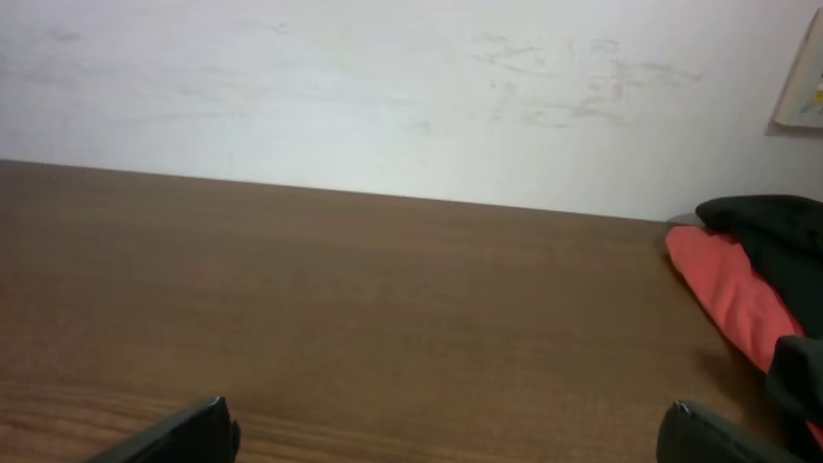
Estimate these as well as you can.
Moving forward 15 inches along where it's aimed, does the hand stay short of the red garment at (x=751, y=316)?

no

Give the horizontal offset in the image from the fingertips to the red garment at (x=751, y=316).

right: 10.4 inches

